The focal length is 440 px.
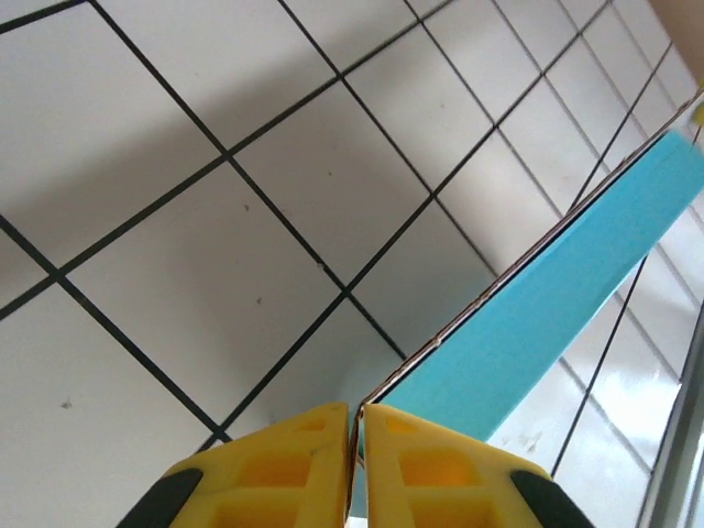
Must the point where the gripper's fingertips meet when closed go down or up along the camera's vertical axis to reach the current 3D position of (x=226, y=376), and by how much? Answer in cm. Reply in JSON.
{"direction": "down", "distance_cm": 1.9}

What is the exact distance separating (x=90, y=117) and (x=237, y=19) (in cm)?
10.5

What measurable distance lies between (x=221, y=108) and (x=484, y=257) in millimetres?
200

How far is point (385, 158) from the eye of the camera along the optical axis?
287 mm

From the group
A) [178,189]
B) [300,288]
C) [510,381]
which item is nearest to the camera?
[510,381]

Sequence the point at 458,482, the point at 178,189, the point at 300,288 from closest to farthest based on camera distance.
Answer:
the point at 458,482, the point at 178,189, the point at 300,288

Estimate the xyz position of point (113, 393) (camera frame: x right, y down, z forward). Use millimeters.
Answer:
(-103, 55, 187)

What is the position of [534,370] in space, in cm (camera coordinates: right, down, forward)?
(5.4, 3.1, 12.8)

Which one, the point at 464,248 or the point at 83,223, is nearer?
the point at 83,223

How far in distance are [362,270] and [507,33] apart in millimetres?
276

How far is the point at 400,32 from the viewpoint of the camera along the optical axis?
0.318 meters

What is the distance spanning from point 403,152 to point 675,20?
1.726ft

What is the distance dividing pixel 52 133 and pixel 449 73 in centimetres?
26.9

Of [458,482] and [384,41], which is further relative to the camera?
[384,41]

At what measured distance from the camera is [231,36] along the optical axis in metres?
0.249

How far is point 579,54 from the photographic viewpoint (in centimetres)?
43.6

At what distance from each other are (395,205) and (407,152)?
4.2cm

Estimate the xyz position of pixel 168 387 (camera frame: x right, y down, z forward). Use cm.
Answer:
(-8.3, 5.6, 19.8)

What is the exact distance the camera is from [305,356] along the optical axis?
233 mm

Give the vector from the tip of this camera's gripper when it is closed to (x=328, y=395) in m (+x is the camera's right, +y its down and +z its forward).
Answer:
(-0.013, 0.036, 0.141)

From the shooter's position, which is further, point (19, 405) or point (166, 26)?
point (166, 26)

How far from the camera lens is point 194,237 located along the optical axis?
217mm

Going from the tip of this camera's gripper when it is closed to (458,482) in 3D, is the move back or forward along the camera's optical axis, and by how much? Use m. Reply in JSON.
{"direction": "back", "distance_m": 0.023}

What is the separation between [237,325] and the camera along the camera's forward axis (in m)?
0.219

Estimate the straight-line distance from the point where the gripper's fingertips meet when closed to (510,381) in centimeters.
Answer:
5.4

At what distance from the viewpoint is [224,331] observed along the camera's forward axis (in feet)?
0.706

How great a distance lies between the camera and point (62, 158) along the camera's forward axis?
0.641 ft
